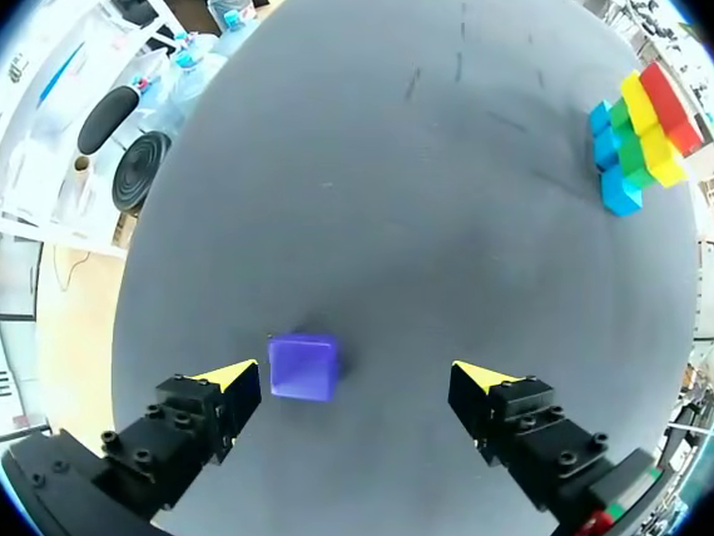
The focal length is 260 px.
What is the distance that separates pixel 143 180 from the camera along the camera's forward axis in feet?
2.04

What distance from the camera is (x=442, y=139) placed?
0.516ft

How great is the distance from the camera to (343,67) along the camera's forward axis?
0.555 feet

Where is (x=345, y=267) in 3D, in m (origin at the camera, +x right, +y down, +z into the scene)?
(-0.007, 0.000, 0.152)

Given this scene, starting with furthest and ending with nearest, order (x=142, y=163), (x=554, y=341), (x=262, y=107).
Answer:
1. (x=142, y=163)
2. (x=262, y=107)
3. (x=554, y=341)

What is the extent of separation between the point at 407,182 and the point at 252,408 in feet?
0.49

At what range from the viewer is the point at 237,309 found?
0.15 meters

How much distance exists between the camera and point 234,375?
8.7cm

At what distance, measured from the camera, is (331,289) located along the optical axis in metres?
0.15

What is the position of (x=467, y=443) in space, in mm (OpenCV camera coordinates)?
(74, 116, 134)

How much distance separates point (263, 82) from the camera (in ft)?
0.56

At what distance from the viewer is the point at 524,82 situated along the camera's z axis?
0.16m

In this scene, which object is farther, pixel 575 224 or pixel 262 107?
pixel 262 107

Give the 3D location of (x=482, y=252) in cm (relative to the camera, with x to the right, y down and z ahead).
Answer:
(7.7, -1.0, 14.8)

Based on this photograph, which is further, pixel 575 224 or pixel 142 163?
pixel 142 163

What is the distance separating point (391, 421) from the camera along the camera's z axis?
5.51 inches

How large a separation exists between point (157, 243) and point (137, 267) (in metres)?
0.03

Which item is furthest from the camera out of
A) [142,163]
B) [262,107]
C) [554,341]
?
[142,163]

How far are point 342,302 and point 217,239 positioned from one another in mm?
94

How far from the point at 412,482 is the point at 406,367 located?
90mm

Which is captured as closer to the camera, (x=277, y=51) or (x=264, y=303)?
(x=264, y=303)

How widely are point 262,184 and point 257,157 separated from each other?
2.3 cm

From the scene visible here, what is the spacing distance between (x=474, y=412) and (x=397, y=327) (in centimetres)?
7.4
